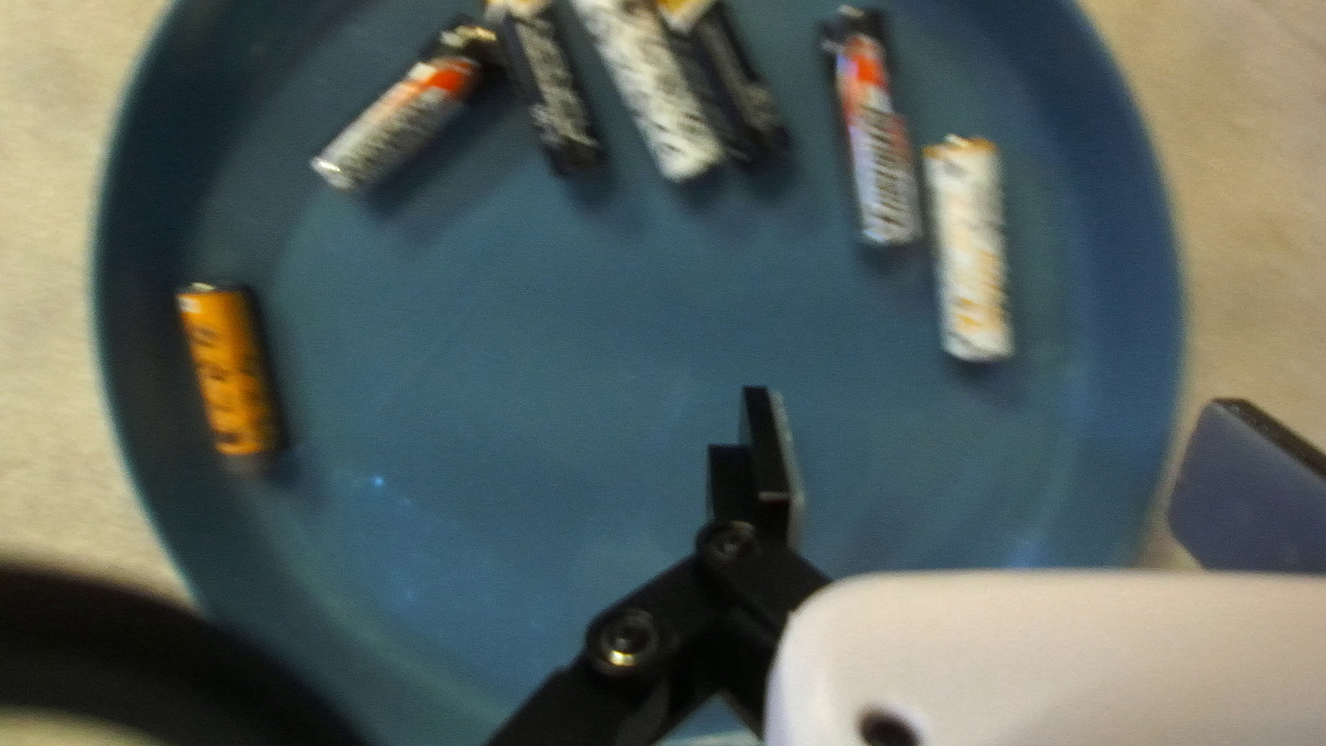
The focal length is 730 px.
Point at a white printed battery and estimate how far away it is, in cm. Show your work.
Pixel: (960, 161)
Edge pixels: (958, 136), (981, 361)
Span in pixels = sqrt((981 - 958)^2 + (361 - 136)^2) = 226 px
Physical span: about 5.2 cm
Distance = focal length * physical span / span in pixels = 730 * 5.2 / 226 = 16.8 cm
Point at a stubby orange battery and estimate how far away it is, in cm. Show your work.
Pixel: (214, 307)
Edge pixels: (210, 284), (254, 468)
Span in pixels = sqrt((254 - 210)^2 + (468 - 284)^2) = 189 px
Physical span: about 4.8 cm
Distance = focal length * physical span / span in pixels = 730 * 4.8 / 189 = 18.5 cm
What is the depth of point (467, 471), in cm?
20.2
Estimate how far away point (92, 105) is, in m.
0.181
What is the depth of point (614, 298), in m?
0.187
